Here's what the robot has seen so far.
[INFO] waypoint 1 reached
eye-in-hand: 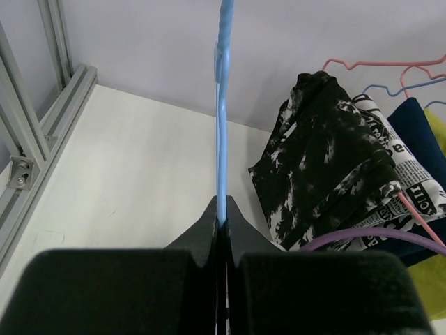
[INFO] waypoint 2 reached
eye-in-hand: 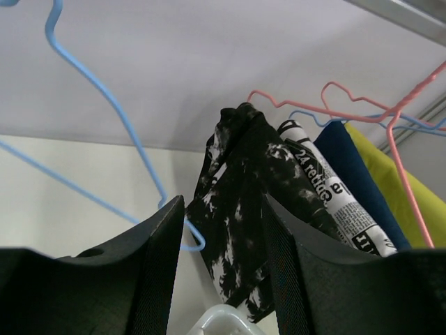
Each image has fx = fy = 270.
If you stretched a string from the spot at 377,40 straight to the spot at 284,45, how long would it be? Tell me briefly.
Just about 20.8 centimeters.
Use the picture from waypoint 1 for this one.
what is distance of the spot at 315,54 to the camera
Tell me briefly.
Somewhere near 58.5 centimeters.
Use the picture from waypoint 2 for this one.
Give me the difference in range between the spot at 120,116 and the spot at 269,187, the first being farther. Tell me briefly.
About 21.4 centimeters.
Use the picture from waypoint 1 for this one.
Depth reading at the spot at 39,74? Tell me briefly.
It's roughly 56.0 centimeters from the lens.
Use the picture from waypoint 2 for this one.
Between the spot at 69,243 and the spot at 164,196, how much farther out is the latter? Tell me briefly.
Depth difference is 11.6 centimeters.
